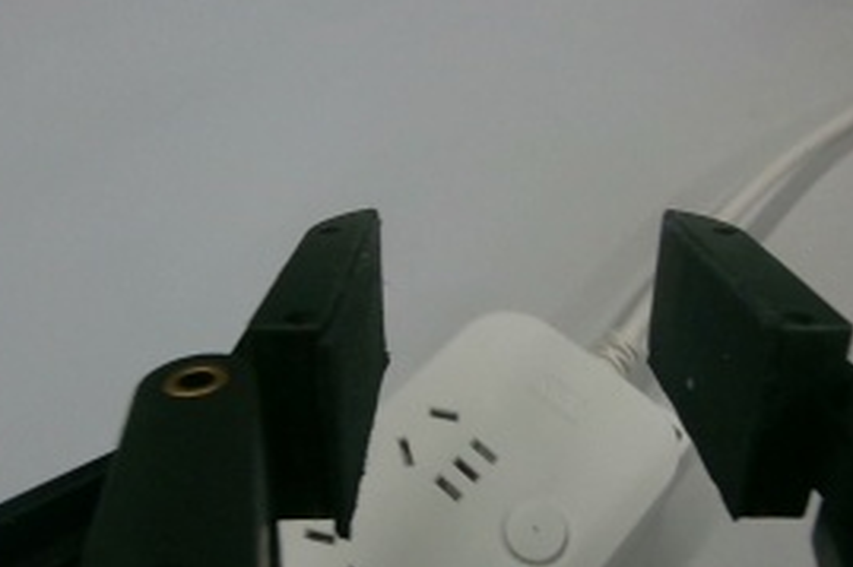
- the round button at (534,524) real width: 1.4 cm.
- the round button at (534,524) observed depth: 16.0 cm.
